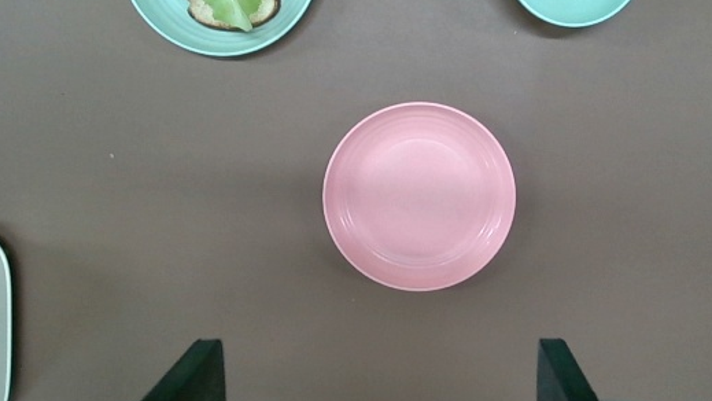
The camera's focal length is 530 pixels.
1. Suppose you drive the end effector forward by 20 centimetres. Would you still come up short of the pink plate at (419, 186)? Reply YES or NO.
YES
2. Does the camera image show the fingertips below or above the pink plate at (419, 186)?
below
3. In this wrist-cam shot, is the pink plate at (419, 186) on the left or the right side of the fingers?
right
